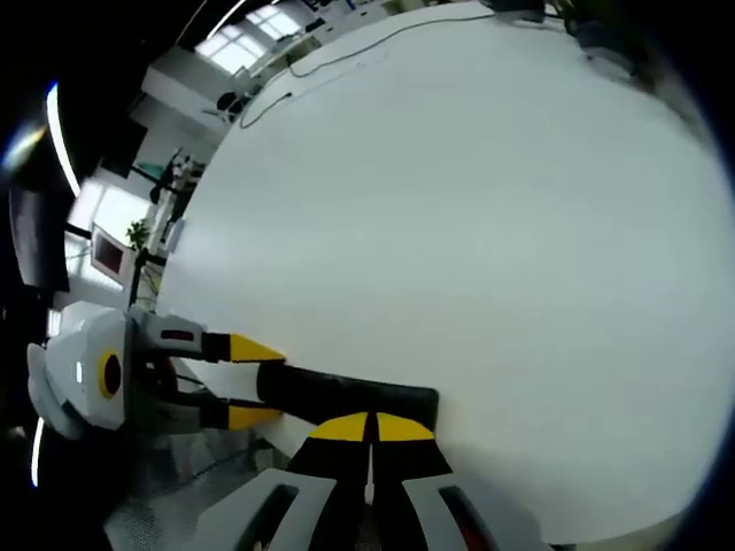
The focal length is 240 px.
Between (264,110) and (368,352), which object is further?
(264,110)

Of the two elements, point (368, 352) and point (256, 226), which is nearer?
point (368, 352)

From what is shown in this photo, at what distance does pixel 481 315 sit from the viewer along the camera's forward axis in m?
0.124

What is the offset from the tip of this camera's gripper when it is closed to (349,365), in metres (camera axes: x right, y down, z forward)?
(-0.024, -0.009, 0.031)

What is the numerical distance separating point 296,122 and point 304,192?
0.686 feet

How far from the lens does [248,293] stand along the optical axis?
0.244m

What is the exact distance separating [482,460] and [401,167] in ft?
0.709

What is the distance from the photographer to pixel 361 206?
189 mm

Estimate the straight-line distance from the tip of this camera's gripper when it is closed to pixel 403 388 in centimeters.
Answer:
0.9

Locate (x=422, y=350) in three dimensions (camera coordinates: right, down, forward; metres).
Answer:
(0.031, 0.032, 0.137)

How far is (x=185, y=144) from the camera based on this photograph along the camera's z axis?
8.861 feet

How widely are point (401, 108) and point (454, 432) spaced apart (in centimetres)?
29.1

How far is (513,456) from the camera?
0.093 m

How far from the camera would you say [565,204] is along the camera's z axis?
107mm

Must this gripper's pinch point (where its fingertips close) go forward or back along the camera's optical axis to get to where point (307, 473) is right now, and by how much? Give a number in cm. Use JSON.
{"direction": "back", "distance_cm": 6.9}

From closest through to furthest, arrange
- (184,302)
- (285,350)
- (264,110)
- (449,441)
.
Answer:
(449,441)
(285,350)
(184,302)
(264,110)

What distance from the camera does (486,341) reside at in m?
0.119

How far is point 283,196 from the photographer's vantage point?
25.9 centimetres

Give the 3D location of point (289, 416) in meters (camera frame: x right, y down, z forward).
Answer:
(-0.064, 0.099, 0.175)

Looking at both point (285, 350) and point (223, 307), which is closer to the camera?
point (285, 350)

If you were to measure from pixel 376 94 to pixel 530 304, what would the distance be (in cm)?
30.3

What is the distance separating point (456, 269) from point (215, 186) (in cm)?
59.6

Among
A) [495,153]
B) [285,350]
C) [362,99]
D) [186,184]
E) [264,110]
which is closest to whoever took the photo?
[495,153]

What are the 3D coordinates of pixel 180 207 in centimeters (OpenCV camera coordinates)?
(-162.3, -77.2, 153.2)

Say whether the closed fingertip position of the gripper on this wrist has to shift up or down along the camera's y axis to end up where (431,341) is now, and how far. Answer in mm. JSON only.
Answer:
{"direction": "up", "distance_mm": 29}

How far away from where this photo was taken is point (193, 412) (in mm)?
125

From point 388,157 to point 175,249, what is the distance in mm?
701
